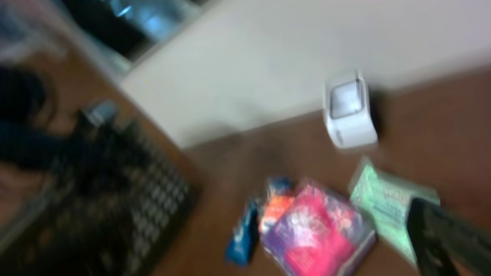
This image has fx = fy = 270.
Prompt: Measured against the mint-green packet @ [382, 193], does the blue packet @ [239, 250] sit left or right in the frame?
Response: left

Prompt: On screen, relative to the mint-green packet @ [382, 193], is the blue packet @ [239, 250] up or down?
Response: down

